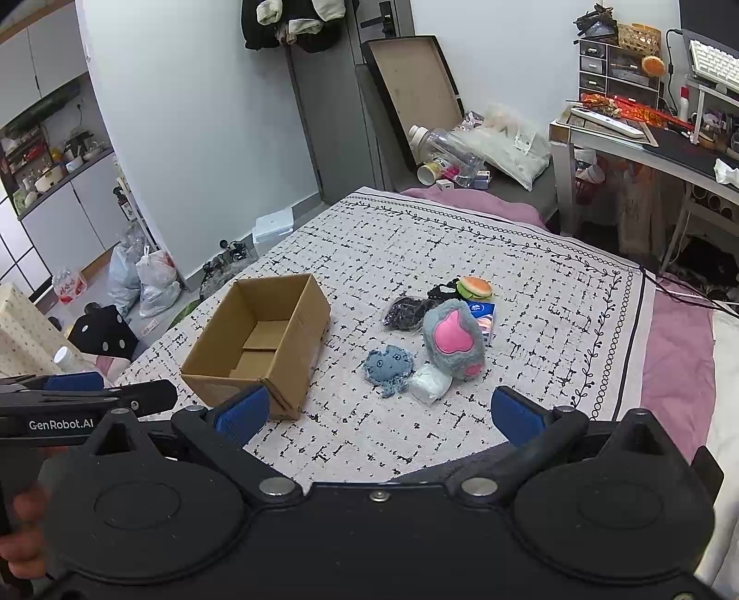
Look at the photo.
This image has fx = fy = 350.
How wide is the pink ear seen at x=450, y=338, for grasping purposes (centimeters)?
3.5 centimeters
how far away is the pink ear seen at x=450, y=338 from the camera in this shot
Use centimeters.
39.0 centimeters
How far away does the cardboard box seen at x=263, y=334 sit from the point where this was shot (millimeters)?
560 millimeters
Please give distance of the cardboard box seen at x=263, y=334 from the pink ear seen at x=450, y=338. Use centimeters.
32.7 centimeters
